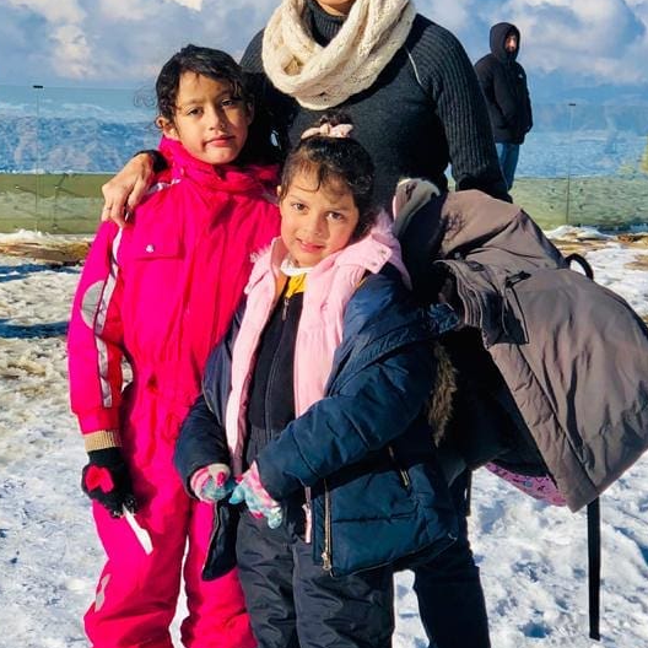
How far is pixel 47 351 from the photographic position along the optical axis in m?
7.37

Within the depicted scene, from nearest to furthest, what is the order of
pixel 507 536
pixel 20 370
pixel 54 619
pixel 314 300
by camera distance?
1. pixel 314 300
2. pixel 54 619
3. pixel 507 536
4. pixel 20 370

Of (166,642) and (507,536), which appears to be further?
(507,536)

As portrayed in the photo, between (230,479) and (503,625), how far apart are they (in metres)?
1.54

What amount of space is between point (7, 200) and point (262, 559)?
12.2 meters

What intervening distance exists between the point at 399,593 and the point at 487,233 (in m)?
1.73

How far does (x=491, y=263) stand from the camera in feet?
7.85

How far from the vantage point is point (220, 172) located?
262 centimetres

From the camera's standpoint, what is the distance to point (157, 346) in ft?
8.46

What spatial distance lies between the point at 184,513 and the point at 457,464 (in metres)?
0.58

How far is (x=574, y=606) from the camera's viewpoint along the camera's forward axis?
3774mm

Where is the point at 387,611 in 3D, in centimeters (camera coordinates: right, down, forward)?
(12, 53, 237)

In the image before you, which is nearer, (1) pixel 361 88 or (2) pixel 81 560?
(1) pixel 361 88

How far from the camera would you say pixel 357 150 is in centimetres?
241

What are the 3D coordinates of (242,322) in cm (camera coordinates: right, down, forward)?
(-16, 0, 246)

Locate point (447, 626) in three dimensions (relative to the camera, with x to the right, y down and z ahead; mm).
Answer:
(254, 622, 2632)

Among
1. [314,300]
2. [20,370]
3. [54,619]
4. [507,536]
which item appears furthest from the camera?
[20,370]

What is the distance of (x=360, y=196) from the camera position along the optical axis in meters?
2.39

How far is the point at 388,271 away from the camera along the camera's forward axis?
2.34 meters

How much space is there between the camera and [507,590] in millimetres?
3876

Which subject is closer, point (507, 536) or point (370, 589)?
point (370, 589)

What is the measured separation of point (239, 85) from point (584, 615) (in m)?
1.98

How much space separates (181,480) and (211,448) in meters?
0.17
